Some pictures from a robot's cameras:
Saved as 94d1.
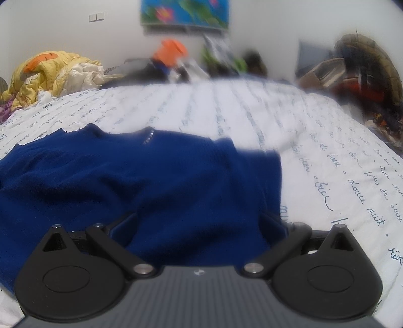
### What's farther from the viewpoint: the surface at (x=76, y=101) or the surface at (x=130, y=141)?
surface at (x=76, y=101)

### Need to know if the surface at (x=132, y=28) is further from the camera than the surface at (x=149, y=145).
Yes

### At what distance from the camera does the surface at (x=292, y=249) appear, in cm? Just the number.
6.5

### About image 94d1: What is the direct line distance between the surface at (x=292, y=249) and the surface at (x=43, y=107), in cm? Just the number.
75.8

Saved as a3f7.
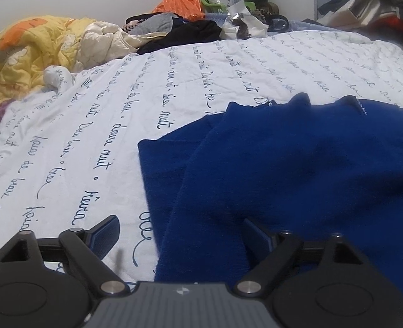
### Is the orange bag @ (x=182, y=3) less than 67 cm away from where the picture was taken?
No

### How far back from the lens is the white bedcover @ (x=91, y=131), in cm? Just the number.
30.2

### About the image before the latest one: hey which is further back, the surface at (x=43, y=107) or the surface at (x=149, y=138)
surface at (x=43, y=107)

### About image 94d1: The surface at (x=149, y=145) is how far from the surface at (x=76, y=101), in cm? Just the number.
49.1

